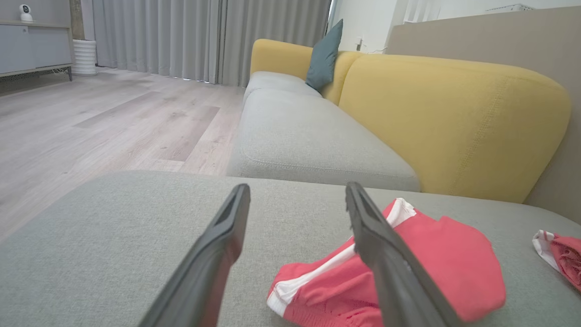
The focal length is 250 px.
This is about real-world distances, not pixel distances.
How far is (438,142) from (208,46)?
3422 millimetres

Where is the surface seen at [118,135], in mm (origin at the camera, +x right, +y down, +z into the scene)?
(-990, -160, 1412)

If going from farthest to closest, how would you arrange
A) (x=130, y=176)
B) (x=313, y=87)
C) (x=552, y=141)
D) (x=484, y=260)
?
(x=313, y=87), (x=552, y=141), (x=130, y=176), (x=484, y=260)

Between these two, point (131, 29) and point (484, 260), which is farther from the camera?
point (131, 29)

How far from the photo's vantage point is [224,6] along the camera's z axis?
319.8cm

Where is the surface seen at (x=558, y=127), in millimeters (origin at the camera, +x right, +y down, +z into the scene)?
(710, -97, 603)

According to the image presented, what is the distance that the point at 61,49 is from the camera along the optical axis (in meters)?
2.183

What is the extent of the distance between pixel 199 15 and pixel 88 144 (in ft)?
8.743

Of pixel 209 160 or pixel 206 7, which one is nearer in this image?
pixel 209 160

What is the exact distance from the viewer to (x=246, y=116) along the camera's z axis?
101.7cm

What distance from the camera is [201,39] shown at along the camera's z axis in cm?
331.1

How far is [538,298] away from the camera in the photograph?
0.274 meters

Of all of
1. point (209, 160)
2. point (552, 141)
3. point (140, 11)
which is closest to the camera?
point (552, 141)

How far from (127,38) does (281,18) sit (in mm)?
2057

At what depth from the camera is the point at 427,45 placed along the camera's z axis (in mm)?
1297

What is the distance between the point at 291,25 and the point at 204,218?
3.649 metres

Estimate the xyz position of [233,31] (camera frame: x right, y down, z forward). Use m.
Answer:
(-0.769, -1.784, 3.339)

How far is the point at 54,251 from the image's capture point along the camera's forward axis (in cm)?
25.5

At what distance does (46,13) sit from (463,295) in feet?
11.721

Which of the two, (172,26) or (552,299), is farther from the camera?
(172,26)

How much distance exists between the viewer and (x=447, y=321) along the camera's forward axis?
5.1 centimetres

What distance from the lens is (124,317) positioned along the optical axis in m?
0.201

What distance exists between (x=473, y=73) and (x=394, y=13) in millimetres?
1284
